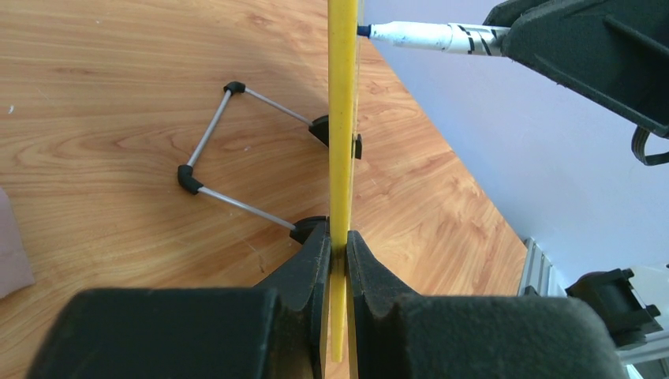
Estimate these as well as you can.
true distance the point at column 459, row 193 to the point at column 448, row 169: 0.056m.
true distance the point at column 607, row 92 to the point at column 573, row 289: 0.420m.
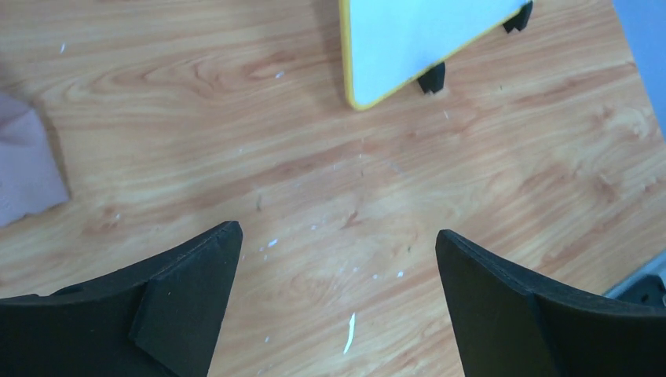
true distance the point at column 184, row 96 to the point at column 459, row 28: 0.262m.
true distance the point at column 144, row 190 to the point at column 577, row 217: 0.472m.
